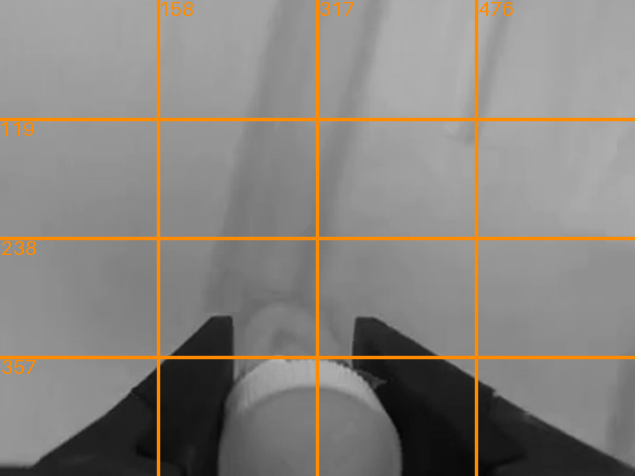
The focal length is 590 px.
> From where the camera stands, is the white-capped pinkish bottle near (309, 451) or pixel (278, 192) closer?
That would be the white-capped pinkish bottle near (309, 451).
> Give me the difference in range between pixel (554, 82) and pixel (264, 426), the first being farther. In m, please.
0.065 metres more distance.
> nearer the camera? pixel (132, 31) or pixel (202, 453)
Going with pixel (202, 453).
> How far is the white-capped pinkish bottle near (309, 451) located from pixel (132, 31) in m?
Somewhere around 0.104 metres.
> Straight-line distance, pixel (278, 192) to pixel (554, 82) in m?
approx 0.067 metres
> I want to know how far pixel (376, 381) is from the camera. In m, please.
Its depth is about 0.092 metres.
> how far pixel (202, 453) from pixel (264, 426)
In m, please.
Somewhere around 0.011 metres.
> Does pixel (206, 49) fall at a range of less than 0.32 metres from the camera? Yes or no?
Yes
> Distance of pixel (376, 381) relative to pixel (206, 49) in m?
It comes to 0.085 metres.
